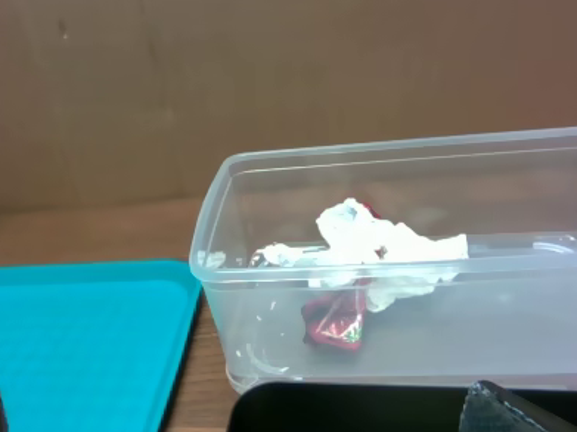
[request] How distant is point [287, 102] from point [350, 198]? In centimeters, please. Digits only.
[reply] 19.2
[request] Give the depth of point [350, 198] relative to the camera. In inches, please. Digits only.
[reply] 17.3
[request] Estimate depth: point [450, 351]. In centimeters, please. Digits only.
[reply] 30.1
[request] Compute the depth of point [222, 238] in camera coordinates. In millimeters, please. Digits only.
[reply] 358
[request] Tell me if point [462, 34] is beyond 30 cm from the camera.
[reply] Yes
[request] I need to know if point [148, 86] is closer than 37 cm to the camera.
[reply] No
